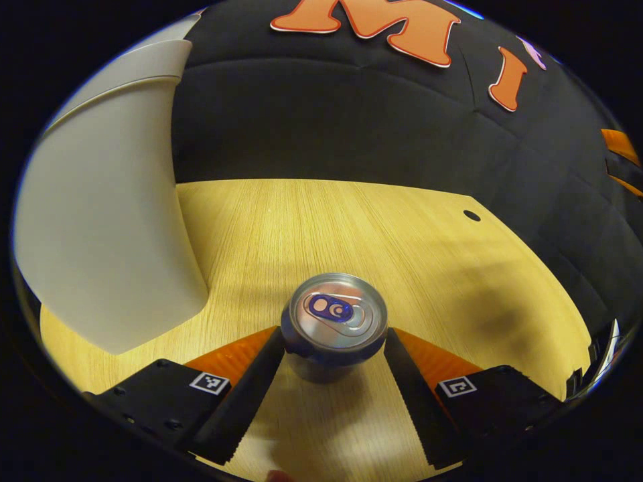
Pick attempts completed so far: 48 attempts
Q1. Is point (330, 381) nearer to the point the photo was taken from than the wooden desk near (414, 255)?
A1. yes

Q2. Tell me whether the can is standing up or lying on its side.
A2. The can is standing upright.

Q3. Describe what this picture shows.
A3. A gripper with black and orange fingers is around a drink can above a light wooden surface, with a pale grey object to the left and orange letters on a dark backdrop.

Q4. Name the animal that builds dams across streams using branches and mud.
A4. The beaver

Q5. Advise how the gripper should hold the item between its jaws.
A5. Gently, keeping it upright

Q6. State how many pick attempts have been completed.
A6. 48 pick attempts have been completed.

